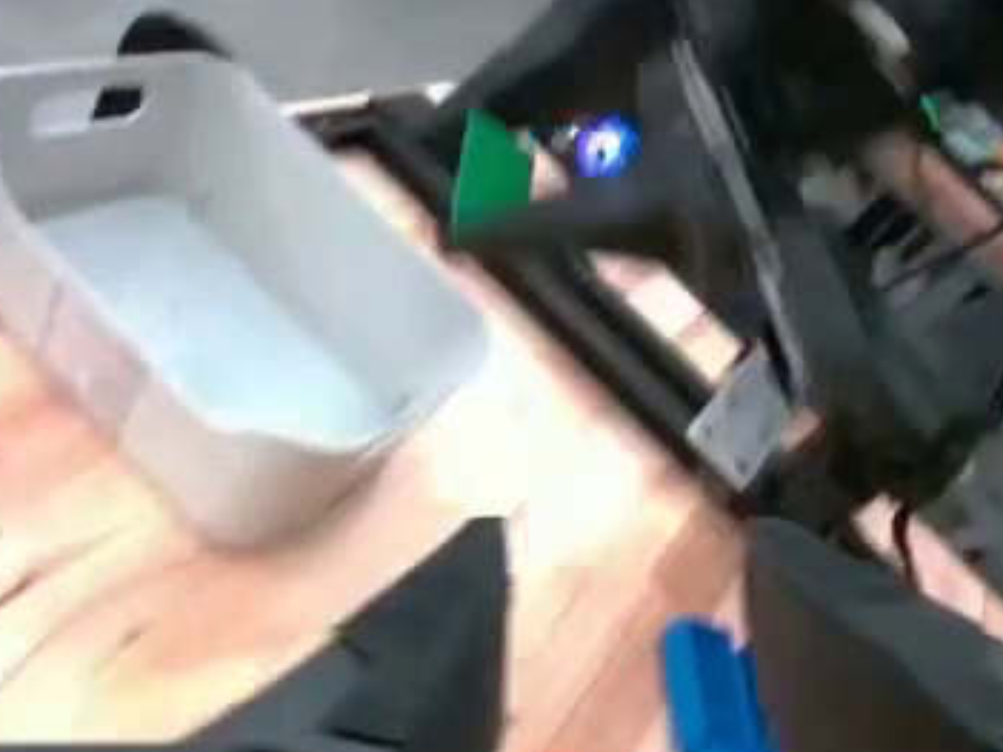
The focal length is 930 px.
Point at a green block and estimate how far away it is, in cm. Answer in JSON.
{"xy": [492, 184], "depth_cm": 25.5}
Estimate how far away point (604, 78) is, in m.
0.265
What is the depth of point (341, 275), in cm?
45.3
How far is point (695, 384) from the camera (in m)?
0.628
